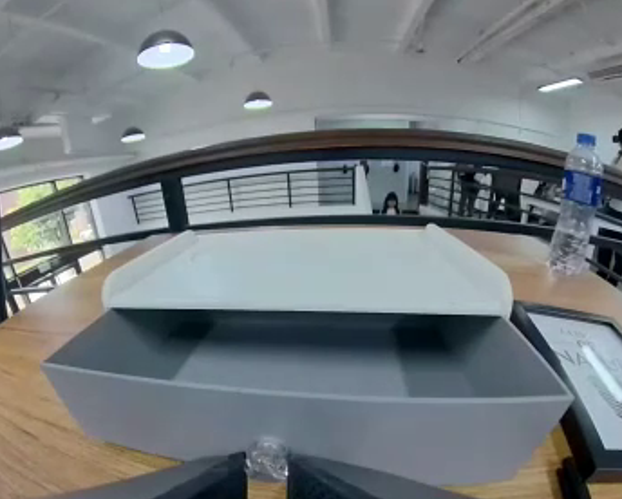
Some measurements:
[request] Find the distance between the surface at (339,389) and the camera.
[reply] roughly 0.144 metres
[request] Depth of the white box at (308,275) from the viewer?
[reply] roughly 0.172 metres
